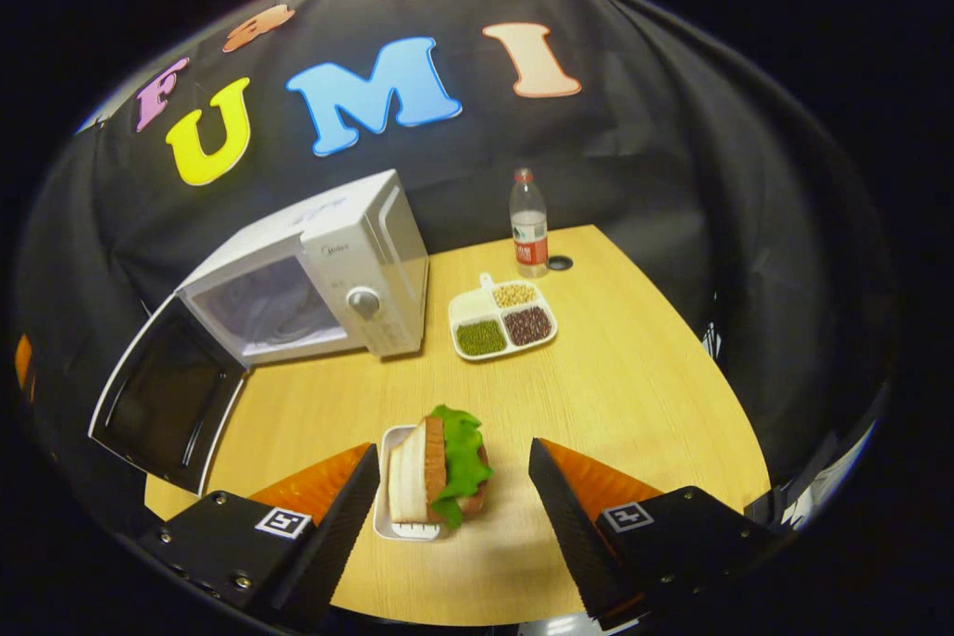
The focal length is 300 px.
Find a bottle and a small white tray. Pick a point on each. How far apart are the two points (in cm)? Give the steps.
Bottle: pixel (526, 205), depth ≈ 41.7 cm
Small white tray: pixel (473, 306), depth ≈ 47.9 cm
Offset across the image ≈ 19.7 cm
Depth offset = 47.9 − 41.7 = 6.2 cm
Total distance = √(offset across the image² + depth offset²) = √(19.7² + 6.2²) = 20.7 cm
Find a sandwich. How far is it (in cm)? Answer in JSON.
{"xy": [440, 471], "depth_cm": 20.8}
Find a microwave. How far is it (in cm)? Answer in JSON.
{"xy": [309, 288], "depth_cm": 41.0}
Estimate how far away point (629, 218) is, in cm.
57.6
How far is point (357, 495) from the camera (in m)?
0.100
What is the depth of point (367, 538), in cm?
24.6
